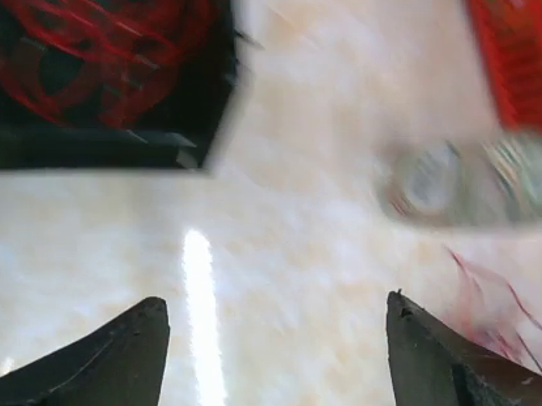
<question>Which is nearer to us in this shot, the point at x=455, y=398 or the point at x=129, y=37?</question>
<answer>the point at x=455, y=398</answer>
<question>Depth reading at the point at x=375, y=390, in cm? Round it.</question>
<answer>39cm</answer>
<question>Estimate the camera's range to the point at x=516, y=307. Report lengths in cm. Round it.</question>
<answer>48cm</answer>
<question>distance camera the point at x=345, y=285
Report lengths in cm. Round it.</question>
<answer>38cm</answer>
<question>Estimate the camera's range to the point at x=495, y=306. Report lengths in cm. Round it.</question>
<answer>47cm</answer>
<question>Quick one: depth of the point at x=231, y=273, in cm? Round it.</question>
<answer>33cm</answer>
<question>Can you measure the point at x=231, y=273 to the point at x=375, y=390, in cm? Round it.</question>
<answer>16cm</answer>
